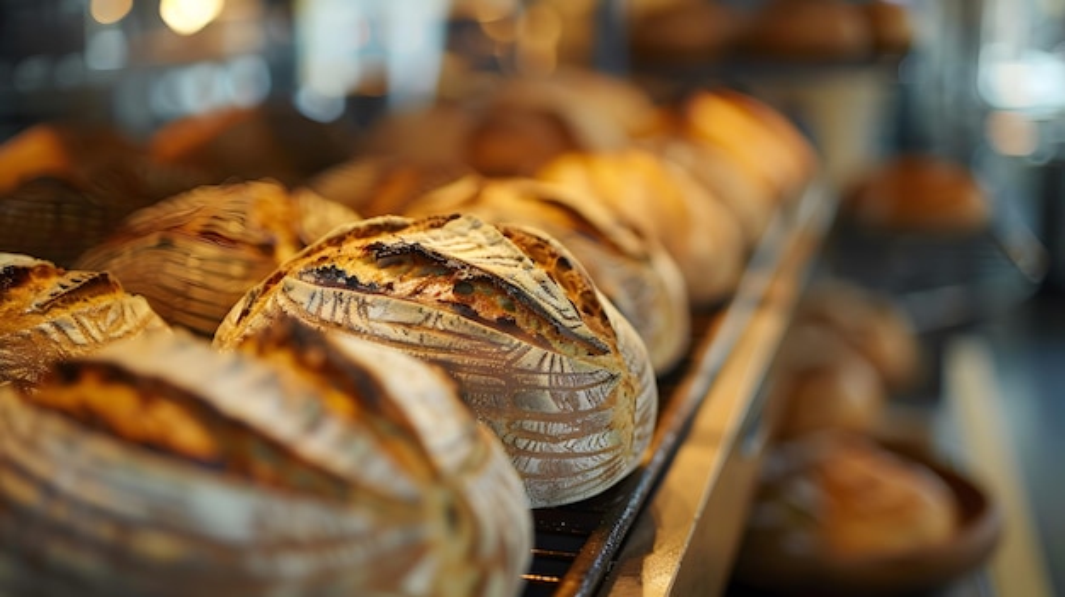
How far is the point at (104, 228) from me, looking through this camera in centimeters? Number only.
99.9
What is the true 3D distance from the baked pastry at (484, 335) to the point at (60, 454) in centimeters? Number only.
25.3
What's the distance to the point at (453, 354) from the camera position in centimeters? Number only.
85.5
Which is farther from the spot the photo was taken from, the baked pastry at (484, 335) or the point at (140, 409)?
baked pastry at (484, 335)
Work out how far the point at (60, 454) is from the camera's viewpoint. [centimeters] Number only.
66.6
